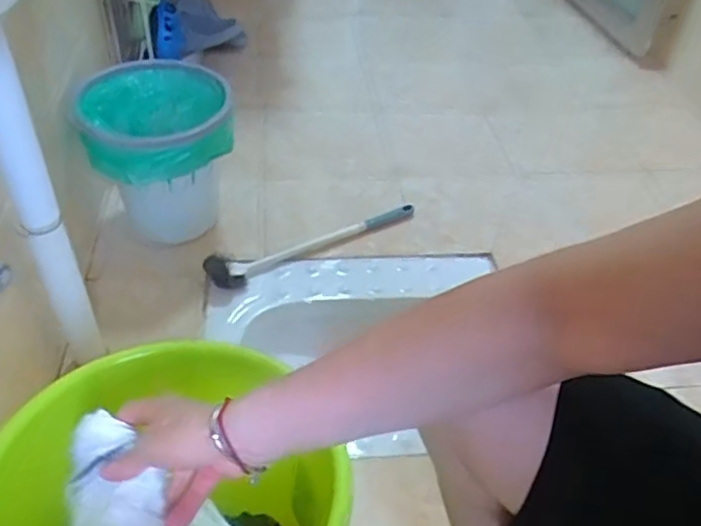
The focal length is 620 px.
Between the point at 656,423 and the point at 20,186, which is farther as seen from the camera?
the point at 20,186

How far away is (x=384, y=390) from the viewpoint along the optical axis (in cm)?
39.6

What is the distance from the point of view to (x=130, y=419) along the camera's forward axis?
1.619 ft

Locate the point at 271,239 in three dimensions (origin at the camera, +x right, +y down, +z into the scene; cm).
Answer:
(-16.7, -5.0, 130.6)

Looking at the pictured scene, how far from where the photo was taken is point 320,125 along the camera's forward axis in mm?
1556

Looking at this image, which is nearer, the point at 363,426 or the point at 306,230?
the point at 363,426

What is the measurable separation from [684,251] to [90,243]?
0.991m

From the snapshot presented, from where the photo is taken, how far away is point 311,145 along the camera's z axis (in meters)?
1.541

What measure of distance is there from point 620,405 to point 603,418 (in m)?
0.015

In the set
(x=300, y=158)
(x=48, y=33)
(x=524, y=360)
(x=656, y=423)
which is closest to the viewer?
(x=524, y=360)

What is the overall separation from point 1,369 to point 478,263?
82.3 cm

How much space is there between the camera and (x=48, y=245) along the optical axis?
0.799 meters

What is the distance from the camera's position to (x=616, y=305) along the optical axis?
1.100ft

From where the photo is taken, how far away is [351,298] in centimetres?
112.6

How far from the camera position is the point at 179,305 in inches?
41.09

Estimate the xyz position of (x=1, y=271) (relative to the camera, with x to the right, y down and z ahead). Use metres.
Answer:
(-0.349, 0.008, 0.619)

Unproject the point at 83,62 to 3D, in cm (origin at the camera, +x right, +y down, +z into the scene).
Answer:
(-51.4, -38.6, 119.4)

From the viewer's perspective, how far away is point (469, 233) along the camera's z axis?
50.92 inches

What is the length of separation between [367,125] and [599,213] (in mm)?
616

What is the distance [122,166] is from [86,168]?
6.2 centimetres

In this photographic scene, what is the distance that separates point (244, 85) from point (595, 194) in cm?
95.4

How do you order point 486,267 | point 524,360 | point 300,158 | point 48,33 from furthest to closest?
point 300,158 → point 486,267 → point 48,33 → point 524,360

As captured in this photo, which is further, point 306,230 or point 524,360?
point 306,230
